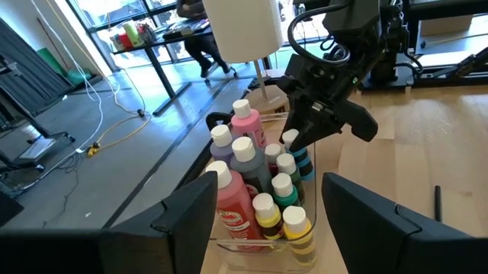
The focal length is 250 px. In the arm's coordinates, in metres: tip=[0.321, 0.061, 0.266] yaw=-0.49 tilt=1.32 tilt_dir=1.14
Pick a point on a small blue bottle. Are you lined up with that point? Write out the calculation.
Small blue bottle: pixel (302, 161)
Going straight down, the gripper lands: below the picture
Offset right in the picture ≈ 0.035 m
Offset up in the picture ≈ 0.238 m
Picture right, in the arm's axes = (cos(yaw), sin(yaw)) = (cos(-0.49), sin(-0.49)) = (0.882, -0.471)
Picture up, in the arm's axes = (-sin(yaw), cos(yaw)) = (0.471, 0.882)
Move = offset right × picture right + offset up × picture up = 0.035 × (0.882, -0.471) + 0.238 × (0.471, 0.882) = (0.143, 0.193) m
New position = tip + move = (0.321, 0.061) + (0.143, 0.193) = (0.464, 0.254) m
Distance to move = √(0.143² + 0.193²) = 0.240 m
Lined up (within 0.02 m)? 0.240 ≥ 0.02, so no
